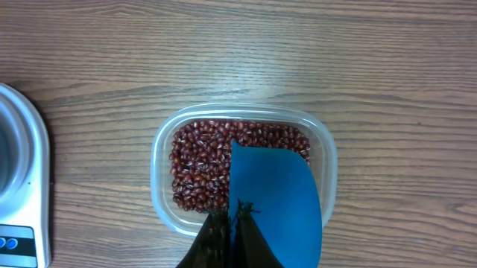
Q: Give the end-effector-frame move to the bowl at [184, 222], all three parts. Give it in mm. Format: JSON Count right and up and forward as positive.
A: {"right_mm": -47, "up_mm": -91, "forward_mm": 90}
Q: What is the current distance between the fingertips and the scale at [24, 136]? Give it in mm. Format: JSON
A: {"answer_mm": 276}
